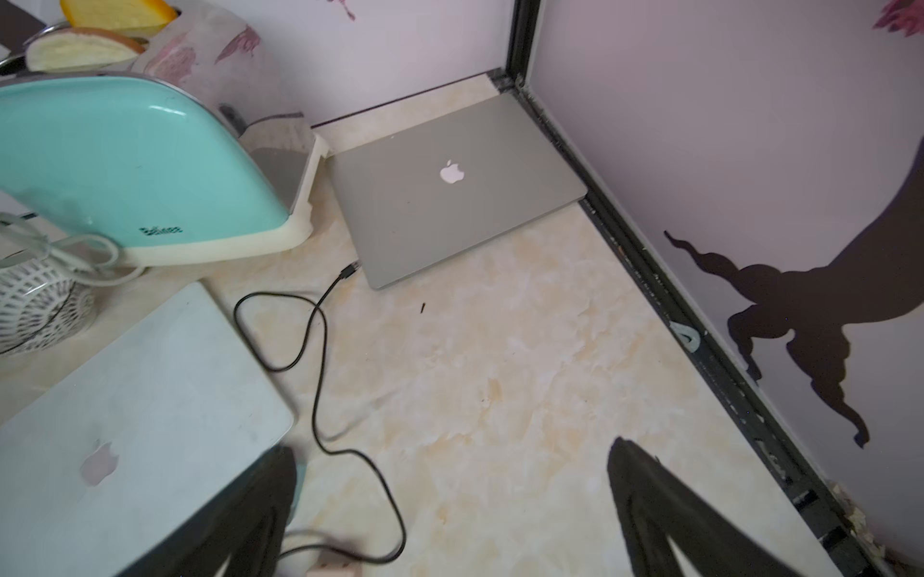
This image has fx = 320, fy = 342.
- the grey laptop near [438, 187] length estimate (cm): 31.5
